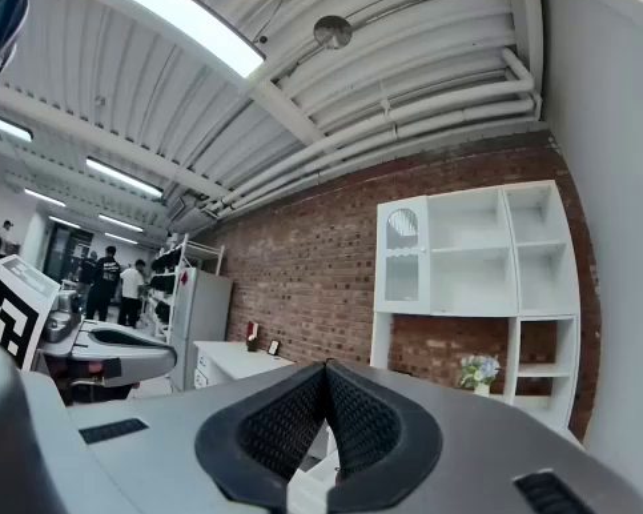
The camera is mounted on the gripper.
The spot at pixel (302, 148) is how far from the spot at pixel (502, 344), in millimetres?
Estimated: 2426 millimetres.
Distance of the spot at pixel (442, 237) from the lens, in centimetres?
The spot at pixel (442, 237) sits about 114.2 centimetres away.
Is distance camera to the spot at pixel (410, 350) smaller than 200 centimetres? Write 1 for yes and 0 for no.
1
